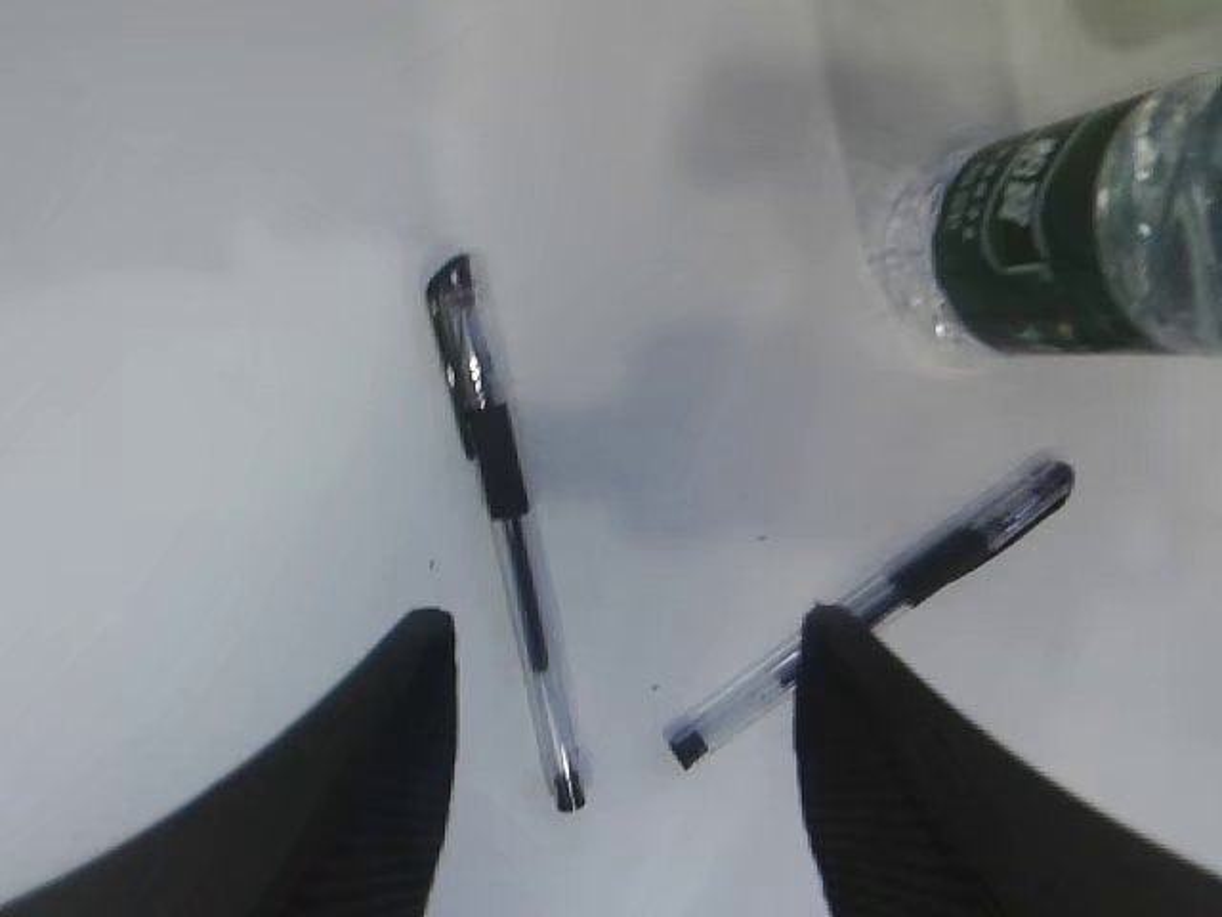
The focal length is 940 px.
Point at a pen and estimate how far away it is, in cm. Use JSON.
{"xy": [482, 411], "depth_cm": 23.8}
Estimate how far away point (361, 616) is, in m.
0.24
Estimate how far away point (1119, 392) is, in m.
0.30
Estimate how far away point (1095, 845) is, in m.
0.07
